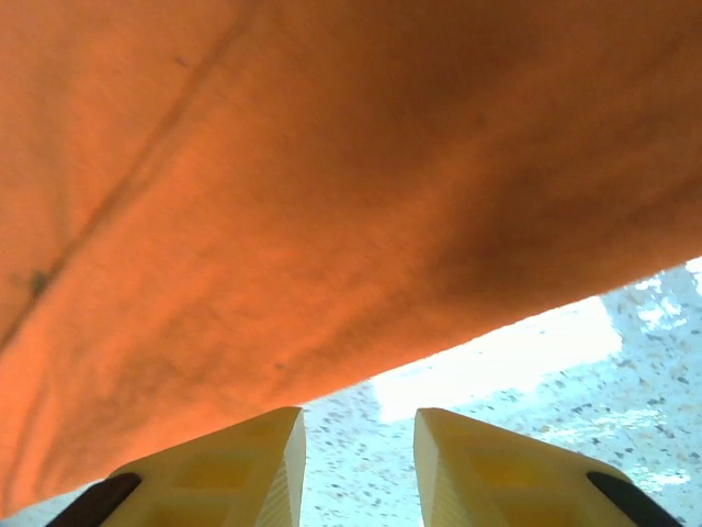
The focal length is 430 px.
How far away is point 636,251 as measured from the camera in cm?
9.6

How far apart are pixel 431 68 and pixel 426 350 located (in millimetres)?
76

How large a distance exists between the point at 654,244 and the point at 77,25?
0.163 metres

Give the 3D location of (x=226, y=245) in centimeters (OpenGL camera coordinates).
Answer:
(-4.0, 0.7, -13.5)

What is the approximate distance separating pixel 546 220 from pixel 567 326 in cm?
3.0

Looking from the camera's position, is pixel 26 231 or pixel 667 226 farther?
pixel 26 231

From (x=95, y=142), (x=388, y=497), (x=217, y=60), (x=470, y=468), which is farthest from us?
(x=388, y=497)

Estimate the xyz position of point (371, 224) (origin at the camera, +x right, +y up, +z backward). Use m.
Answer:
(0.005, 0.012, -0.117)

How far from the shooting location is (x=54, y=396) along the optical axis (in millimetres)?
226

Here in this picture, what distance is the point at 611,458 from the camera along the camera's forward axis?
0.407ft

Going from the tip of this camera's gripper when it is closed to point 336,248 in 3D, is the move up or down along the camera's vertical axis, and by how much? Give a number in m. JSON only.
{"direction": "up", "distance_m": 0.040}

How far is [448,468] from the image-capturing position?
2.53 inches

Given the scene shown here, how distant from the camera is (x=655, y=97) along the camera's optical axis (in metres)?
0.083

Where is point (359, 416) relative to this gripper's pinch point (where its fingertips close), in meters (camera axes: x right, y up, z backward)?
(0.001, -0.019, -0.061)

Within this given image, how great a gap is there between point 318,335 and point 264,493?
0.080m

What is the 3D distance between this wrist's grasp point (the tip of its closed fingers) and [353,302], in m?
0.043

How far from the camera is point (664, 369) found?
10.7 centimetres

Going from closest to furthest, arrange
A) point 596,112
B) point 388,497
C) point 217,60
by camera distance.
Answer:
1. point 596,112
2. point 217,60
3. point 388,497

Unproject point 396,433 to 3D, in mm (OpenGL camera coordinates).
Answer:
(15, -58, -151)

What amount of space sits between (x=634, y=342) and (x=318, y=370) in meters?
0.092

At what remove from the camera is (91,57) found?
0.416 ft

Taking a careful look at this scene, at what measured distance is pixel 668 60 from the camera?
0.080 metres

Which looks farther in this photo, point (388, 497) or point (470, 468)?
point (388, 497)

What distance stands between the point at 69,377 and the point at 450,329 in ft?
0.624

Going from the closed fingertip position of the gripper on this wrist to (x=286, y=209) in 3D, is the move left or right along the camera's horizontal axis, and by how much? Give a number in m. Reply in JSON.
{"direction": "left", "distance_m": 0.020}

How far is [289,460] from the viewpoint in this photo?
75 millimetres

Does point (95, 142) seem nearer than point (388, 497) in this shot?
Yes
